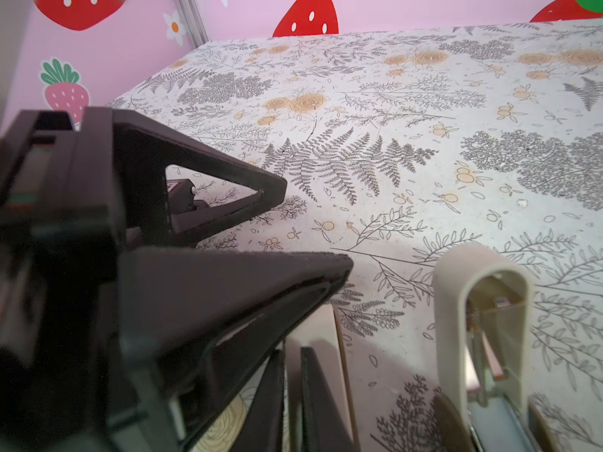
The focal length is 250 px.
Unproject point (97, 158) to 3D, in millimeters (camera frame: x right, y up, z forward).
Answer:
(-59, 18, 71)

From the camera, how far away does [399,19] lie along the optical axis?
0.430 metres

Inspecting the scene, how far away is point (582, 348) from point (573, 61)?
0.987ft

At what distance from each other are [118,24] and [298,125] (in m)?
0.471

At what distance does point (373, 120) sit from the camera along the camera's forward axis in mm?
261

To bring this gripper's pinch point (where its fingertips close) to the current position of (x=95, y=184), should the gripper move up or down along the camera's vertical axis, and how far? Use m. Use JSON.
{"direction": "up", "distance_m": 0.058}

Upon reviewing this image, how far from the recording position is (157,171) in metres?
0.105

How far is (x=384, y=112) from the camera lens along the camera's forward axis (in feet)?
0.877

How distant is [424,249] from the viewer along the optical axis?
6.40 inches

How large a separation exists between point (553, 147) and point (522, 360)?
0.193m

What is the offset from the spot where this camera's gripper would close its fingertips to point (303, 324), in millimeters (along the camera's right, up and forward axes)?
(6, 10, 11)

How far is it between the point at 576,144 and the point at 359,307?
20.8cm

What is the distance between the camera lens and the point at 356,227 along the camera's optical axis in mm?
180

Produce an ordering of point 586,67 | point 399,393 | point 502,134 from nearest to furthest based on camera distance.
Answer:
point 399,393
point 502,134
point 586,67

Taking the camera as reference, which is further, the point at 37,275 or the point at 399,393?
the point at 399,393

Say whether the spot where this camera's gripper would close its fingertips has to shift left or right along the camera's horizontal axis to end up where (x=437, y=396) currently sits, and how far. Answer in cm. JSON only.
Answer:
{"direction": "right", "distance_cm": 6.3}

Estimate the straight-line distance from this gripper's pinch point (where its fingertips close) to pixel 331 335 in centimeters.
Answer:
2.0

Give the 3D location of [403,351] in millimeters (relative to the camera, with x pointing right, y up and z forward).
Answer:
(50, -58, 129)

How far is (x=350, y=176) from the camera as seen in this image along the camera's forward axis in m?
0.215

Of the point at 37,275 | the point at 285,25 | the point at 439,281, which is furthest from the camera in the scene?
the point at 285,25

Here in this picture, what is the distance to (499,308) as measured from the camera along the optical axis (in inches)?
3.06

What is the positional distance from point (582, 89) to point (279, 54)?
39.6 cm

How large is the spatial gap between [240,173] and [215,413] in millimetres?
91

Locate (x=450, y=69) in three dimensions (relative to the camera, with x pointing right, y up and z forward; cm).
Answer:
(17.7, 17.5, 30.3)

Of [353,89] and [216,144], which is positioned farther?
[353,89]

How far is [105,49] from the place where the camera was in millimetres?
456

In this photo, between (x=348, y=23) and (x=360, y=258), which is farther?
(x=348, y=23)
